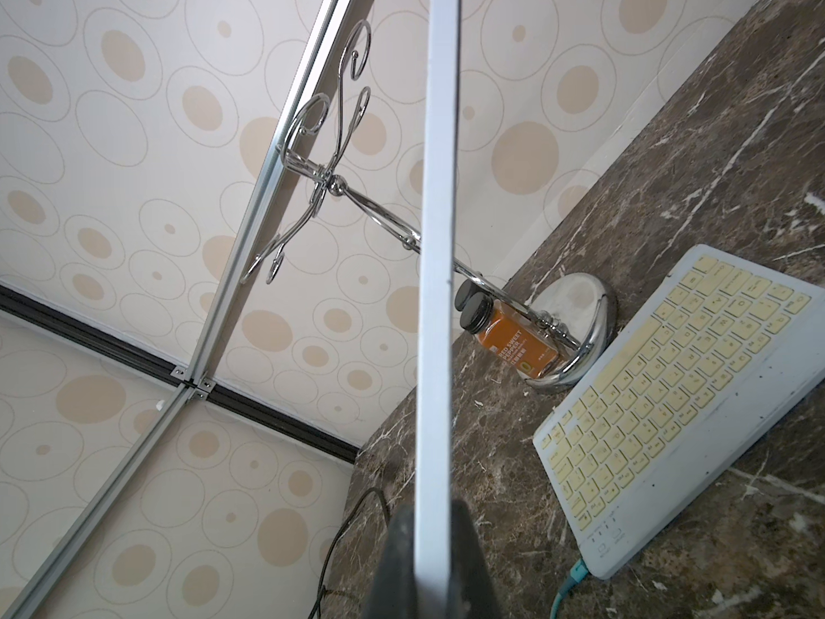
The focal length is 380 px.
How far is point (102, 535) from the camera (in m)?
0.63
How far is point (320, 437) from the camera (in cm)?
95.2
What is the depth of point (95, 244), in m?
0.70
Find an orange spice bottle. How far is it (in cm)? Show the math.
Location: (502, 329)
Endpoints: (465, 303), (552, 367)
Span in pixels = √((552 - 465)² + (367 - 303)²) = 108 px
True span ≈ 11.7 cm
Depth = focal length · true span / span in pixels = 380 · 11.7 / 108 = 41.2 cm
